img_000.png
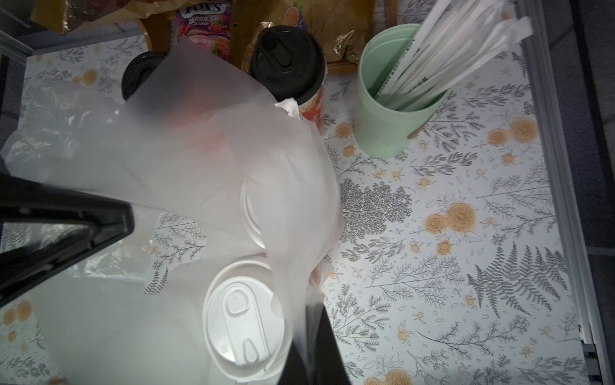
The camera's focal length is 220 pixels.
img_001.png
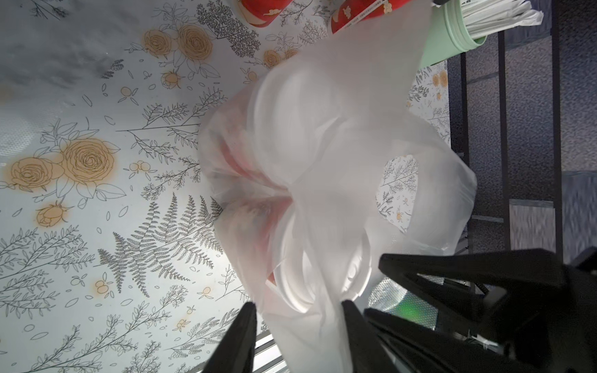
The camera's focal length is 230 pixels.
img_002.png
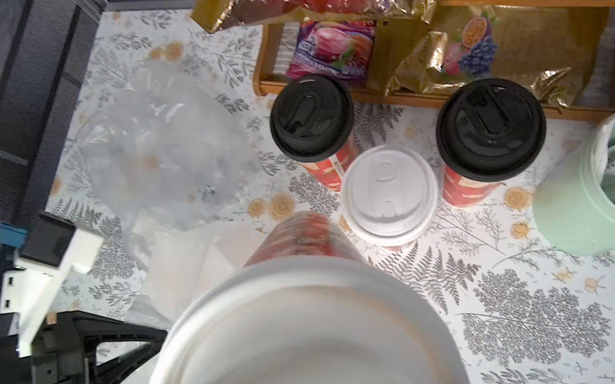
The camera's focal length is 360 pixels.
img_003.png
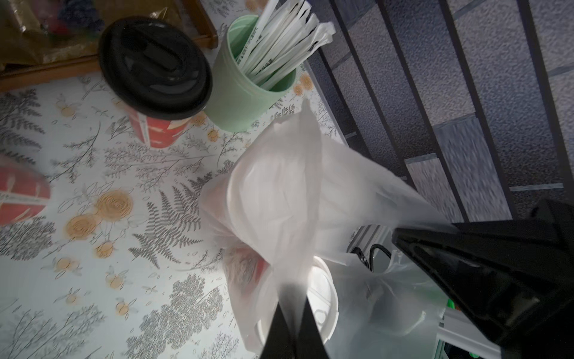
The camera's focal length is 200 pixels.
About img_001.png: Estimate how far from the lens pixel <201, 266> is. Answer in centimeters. 29.5 centimetres from the camera.
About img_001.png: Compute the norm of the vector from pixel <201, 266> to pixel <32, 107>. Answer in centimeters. Around 22.2 centimetres, point to point.
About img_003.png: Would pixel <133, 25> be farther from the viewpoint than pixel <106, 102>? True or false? False.
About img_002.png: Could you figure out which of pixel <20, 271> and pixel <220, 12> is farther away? Pixel <220, 12> is the more distant one.
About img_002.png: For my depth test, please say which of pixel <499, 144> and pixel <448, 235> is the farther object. I think pixel <448, 235>.
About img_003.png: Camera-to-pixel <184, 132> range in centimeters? The camera is 34.5 centimetres from pixel <184, 132>.
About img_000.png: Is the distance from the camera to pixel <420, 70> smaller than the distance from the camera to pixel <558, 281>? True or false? True.
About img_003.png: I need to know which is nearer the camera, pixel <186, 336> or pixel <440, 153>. Pixel <186, 336> is closer.
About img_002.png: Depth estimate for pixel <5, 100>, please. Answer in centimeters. It's 65.3 centimetres away.
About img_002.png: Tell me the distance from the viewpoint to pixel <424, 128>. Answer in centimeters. I'd say 51.8 centimetres.
